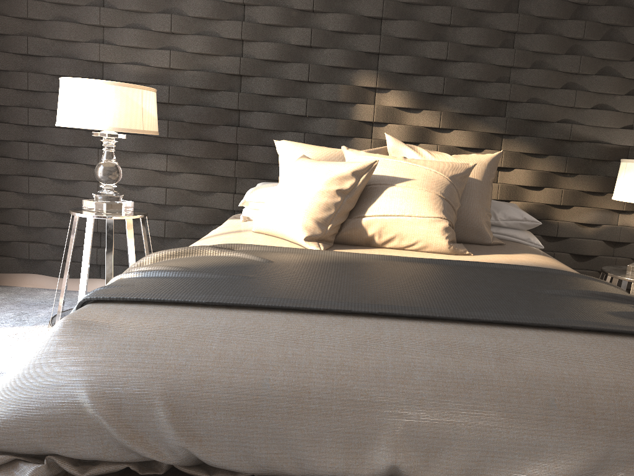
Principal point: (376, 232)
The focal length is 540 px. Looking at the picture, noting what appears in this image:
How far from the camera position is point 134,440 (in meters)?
1.17

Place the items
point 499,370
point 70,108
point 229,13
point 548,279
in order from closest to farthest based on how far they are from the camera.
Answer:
1. point 499,370
2. point 548,279
3. point 70,108
4. point 229,13

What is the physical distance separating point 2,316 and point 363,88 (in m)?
2.32

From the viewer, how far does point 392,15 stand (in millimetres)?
3164

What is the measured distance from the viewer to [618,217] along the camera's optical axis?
11.3 ft

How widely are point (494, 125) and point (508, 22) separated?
60 cm

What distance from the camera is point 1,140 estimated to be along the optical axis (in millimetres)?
3207

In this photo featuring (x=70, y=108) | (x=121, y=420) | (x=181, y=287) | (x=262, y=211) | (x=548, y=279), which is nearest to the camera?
(x=121, y=420)

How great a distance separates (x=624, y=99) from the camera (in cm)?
330

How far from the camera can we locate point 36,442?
1159 millimetres

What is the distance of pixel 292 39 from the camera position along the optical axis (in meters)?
3.17

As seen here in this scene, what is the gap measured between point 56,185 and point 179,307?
235cm

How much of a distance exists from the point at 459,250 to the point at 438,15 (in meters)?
1.60

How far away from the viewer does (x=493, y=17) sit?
3213 millimetres

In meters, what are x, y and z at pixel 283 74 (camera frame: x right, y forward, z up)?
(-0.55, 3.21, 0.93)

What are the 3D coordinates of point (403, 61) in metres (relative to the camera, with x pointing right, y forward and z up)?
(0.16, 3.20, 1.01)

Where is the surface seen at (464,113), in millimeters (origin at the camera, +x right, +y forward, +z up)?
(526, 3280, 715)

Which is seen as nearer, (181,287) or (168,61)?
(181,287)

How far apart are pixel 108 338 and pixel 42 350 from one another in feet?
0.49

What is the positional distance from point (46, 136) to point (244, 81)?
3.97 feet

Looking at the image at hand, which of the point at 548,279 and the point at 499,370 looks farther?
the point at 548,279

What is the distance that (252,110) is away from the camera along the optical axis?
10.6ft

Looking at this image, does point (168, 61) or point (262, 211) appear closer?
point (262, 211)
